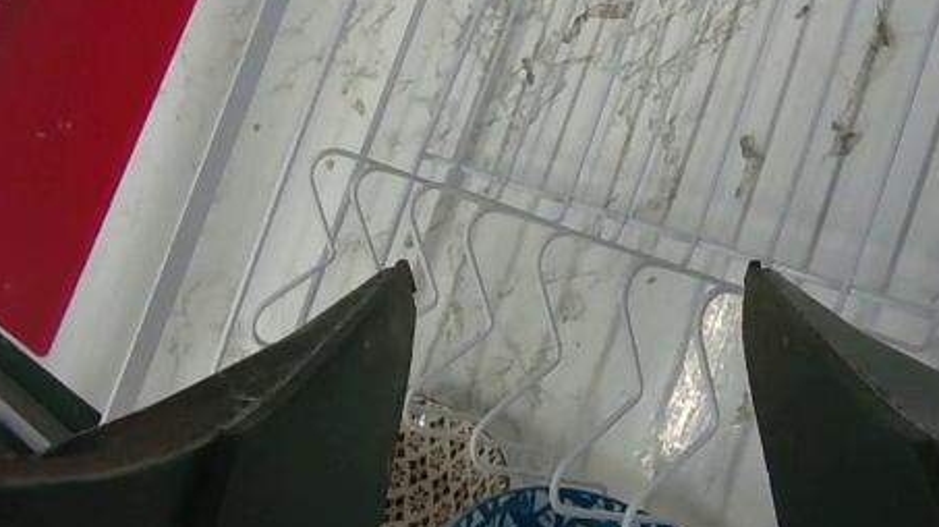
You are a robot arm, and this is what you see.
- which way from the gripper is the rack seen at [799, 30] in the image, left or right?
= right
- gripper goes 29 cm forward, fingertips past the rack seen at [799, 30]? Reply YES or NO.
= YES
